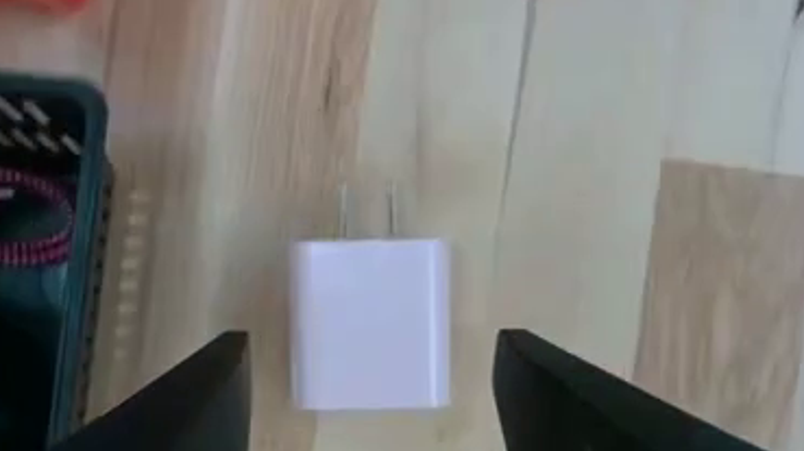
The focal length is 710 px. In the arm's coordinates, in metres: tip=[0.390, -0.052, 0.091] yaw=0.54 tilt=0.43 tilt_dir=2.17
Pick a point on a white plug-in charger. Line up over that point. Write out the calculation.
White plug-in charger: at (371, 306)
Going straight down, the gripper lands at: (366, 339)
Error right in the picture ~ 0.002 m
Error up in the picture ~ 0.008 m
Picture right, in the arm's axes = (cos(yaw), sin(yaw)) = (cos(0.54), sin(0.54)) = (0.858, 0.514)
Picture up, in the arm's axes = (-sin(yaw), cos(yaw)) = (-0.514, 0.858)
Move = error right * picture right + error up * picture up = 0.002 * (0.858, 0.514) + 0.008 * (-0.514, 0.858) = (-0.002, 0.008) m
New position = tip + move = (0.390, -0.052) + (-0.002, 0.008) = (0.388, -0.044) m
Length of the move = sqrt((-0.002)**2 + 0.008**2) = 0.008 m
Already lined up (within 0.02 m)? 0.008 < 0.02, so yes
